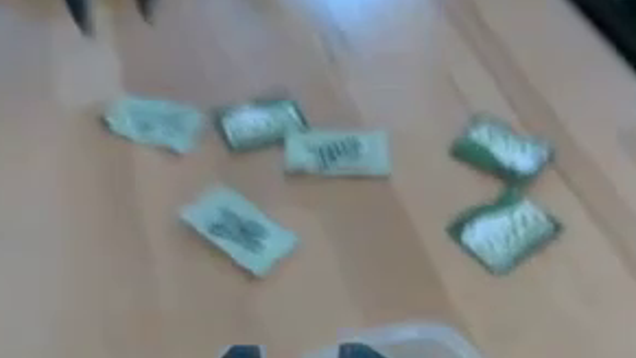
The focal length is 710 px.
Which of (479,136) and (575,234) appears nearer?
(575,234)

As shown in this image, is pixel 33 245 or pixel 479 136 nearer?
pixel 33 245

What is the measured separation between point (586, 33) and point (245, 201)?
28.2 centimetres

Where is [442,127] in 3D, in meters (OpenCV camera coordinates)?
(0.074, -0.030, 0.450)

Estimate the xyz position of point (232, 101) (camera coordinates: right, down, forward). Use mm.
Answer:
(-57, -49, 462)

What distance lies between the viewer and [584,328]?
0.349 metres

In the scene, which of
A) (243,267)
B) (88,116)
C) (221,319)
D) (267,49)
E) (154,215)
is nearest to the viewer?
(221,319)

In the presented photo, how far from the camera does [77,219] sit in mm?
387

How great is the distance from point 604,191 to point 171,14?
0.321 metres

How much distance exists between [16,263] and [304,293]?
0.156 metres

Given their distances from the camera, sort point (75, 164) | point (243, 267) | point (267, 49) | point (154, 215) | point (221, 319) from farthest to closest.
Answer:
point (267, 49) > point (75, 164) > point (154, 215) > point (243, 267) > point (221, 319)

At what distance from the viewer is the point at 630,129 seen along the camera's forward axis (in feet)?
1.491

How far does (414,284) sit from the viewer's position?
0.363 meters

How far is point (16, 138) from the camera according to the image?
1.420 ft

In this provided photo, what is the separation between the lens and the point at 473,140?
1.430ft

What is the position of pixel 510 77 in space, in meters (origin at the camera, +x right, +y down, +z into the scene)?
(0.123, -0.064, 0.487)

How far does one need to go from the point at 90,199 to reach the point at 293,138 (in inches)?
5.00

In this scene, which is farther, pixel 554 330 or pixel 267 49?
pixel 267 49

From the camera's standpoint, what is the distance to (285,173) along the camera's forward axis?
0.418 meters

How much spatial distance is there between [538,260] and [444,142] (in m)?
0.097

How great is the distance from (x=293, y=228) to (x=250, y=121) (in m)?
0.092

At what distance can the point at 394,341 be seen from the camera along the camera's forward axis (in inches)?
10.98

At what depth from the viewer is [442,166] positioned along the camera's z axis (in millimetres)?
426
